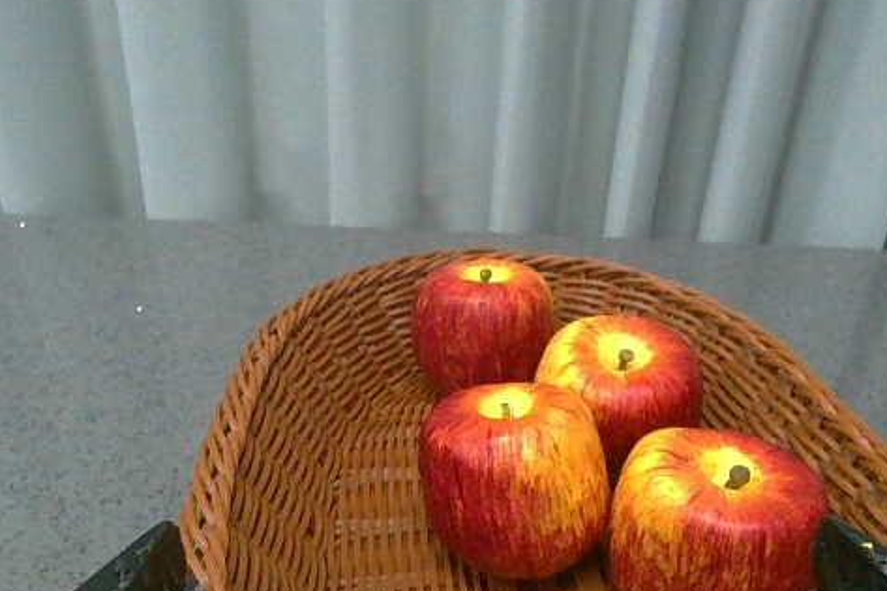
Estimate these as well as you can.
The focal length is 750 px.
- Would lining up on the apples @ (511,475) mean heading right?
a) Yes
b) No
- a)
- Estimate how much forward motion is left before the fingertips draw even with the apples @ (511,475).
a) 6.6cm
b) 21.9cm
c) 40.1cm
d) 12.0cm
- d)
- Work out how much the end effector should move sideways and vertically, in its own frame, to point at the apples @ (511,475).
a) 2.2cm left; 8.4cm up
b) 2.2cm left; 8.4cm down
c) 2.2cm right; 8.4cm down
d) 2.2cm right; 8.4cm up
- c)
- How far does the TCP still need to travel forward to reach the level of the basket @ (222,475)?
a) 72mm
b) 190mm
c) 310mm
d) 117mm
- d)
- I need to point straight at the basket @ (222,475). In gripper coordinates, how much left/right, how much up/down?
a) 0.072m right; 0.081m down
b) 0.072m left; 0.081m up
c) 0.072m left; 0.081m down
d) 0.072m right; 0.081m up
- c)
